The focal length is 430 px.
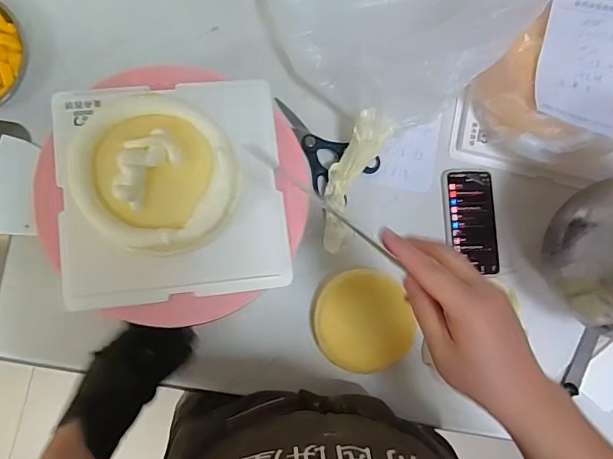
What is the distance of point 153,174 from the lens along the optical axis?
38.9 cm

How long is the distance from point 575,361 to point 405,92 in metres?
0.476

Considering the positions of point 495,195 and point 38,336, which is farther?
point 495,195

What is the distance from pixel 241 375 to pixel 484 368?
1.170ft

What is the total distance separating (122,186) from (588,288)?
0.531 metres

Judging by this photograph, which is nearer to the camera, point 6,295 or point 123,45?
point 6,295

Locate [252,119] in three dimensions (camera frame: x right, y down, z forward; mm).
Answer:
(-62, -126, 497)

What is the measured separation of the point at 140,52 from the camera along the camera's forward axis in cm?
67.0

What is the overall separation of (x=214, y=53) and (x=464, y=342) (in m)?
0.566

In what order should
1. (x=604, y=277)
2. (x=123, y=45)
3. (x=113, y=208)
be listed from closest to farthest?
(x=113, y=208), (x=604, y=277), (x=123, y=45)

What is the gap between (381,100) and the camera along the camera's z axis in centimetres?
57.6

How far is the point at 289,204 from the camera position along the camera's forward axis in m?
0.497

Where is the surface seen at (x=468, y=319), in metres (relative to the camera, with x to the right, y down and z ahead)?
(0.124, 0.069, 0.331)

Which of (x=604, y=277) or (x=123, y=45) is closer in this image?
(x=604, y=277)

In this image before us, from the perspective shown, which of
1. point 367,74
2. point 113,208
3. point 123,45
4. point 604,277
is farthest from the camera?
point 123,45

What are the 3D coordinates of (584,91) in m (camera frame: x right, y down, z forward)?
(0.393, -0.196, 0.614)

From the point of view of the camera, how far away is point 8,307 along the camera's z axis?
0.583 m

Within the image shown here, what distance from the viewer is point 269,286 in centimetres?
48.4

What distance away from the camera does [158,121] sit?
15.65 inches

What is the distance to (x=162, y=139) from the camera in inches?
15.50

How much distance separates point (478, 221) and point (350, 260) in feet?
0.716

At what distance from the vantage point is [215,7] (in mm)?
686

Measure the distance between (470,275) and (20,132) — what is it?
0.612 meters
